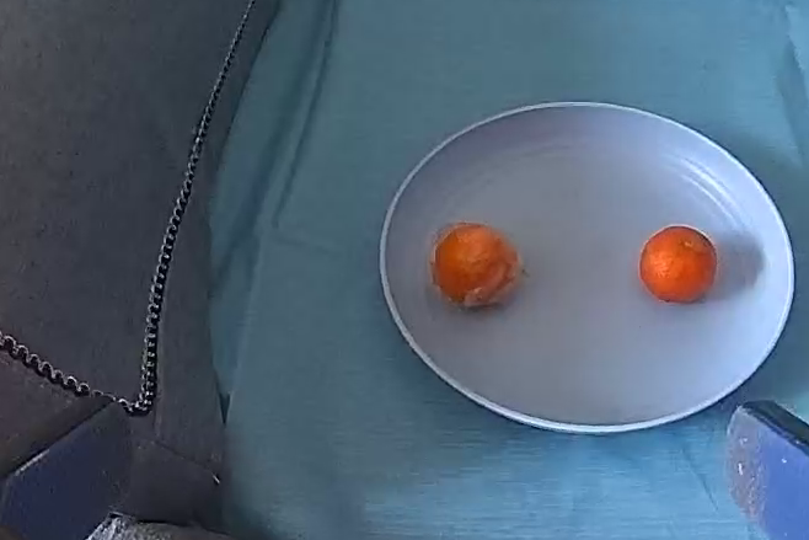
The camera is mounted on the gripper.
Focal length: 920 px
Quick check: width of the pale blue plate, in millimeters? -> Roughly 196 mm
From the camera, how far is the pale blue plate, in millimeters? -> Roughly 473 mm
